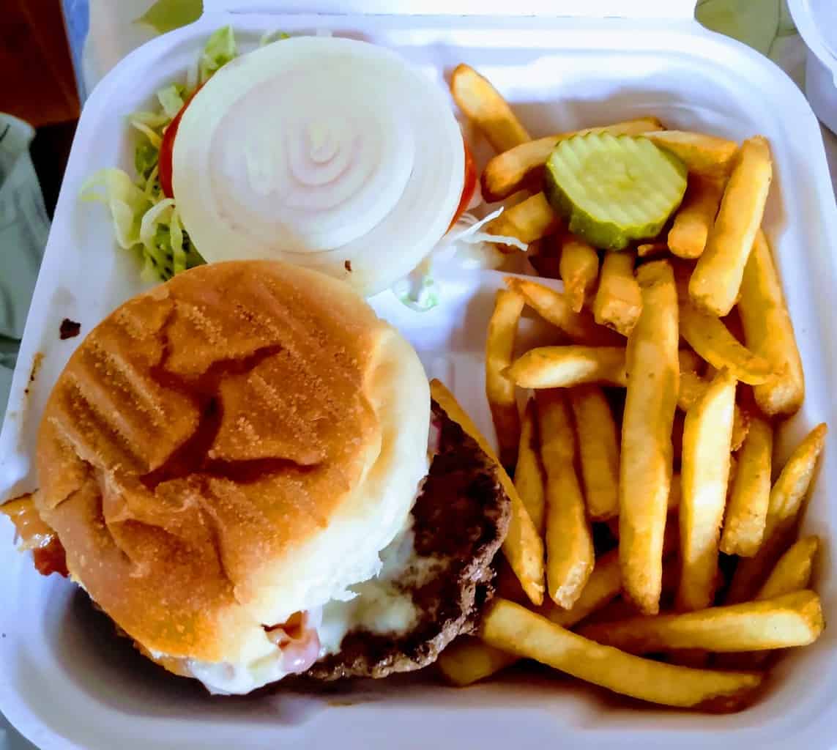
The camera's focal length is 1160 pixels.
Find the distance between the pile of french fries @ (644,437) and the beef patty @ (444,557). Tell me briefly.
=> I get 2.4 inches.
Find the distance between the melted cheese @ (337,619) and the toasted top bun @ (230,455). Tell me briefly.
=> I get 2.3 inches.
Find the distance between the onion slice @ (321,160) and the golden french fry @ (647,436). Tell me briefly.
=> I get 5.0 inches.
